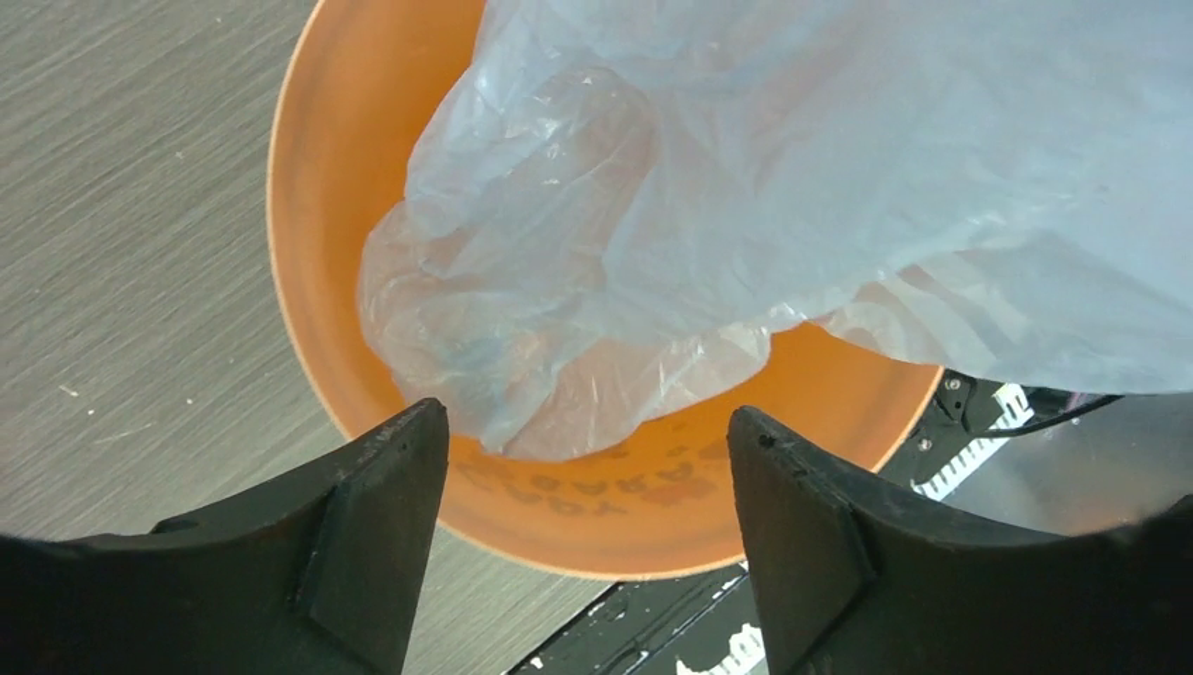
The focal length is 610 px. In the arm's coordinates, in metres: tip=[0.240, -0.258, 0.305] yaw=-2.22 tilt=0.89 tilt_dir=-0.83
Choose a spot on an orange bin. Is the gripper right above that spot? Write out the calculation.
Orange bin: at (619, 513)
Going straight down, the gripper lands at: (556, 395)
Gap right in the picture ≈ 0.026 m
Gap up in the picture ≈ -0.046 m
Picture right, in the arm's axes = (cos(yaw), sin(yaw)) = (cos(-2.22), sin(-2.22)) = (-0.605, -0.797)
Picture up, in the arm's axes = (-sin(yaw), cos(yaw)) = (0.797, -0.605)
Move = gap right · picture right + gap up · picture up = 0.026 · (-0.605, -0.797) + (-0.046) · (0.797, -0.605) = (-0.052, 0.007) m
New position = tip + move = (0.240, -0.258) + (-0.052, 0.007) = (0.188, -0.251) m
Length of the move = √((-0.052)² + 0.007²) = 0.052 m
Lined up (within 0.02 m)? 0.052 ≥ 0.02, so no
